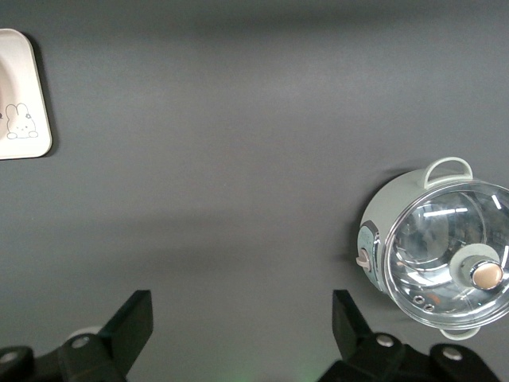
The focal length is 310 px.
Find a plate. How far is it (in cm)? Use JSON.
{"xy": [25, 134], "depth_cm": 57.0}
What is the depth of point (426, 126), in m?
0.56
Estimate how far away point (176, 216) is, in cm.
60.1
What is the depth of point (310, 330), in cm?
64.7
